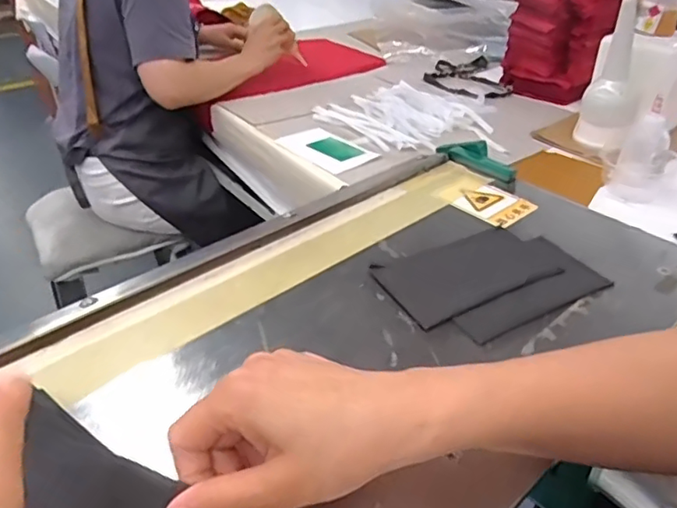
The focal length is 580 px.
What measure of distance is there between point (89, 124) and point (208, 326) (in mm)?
823

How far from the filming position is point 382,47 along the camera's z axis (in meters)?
1.461

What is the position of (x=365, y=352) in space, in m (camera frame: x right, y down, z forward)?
(0.019, 0.068, 0.398)

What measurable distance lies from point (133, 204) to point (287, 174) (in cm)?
39.6

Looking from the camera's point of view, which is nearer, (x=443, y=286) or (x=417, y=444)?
(x=417, y=444)

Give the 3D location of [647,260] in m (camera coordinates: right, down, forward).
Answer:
(0.262, 0.006, 0.481)

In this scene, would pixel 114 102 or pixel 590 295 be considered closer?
pixel 590 295

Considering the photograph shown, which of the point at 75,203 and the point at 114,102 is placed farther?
the point at 75,203

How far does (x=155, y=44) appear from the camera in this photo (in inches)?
40.98

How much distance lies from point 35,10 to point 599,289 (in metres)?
2.241

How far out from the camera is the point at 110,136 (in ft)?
3.609

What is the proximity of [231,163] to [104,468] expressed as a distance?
95.9cm

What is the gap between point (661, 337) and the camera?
30.5 cm

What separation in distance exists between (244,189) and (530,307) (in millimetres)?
828

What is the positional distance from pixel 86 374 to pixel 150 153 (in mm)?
860

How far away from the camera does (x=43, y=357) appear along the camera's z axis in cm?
37.6

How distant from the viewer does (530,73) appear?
1201 mm

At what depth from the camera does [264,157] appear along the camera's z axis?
102.5cm

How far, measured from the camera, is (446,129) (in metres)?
1.045

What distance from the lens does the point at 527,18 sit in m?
1.157

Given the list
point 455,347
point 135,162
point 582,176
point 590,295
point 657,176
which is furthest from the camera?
point 135,162

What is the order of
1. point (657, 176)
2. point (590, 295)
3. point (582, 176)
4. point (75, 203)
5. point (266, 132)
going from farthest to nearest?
point (75, 203)
point (266, 132)
point (582, 176)
point (657, 176)
point (590, 295)

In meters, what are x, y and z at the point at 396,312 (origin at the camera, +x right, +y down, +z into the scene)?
(0.042, 0.043, 0.424)
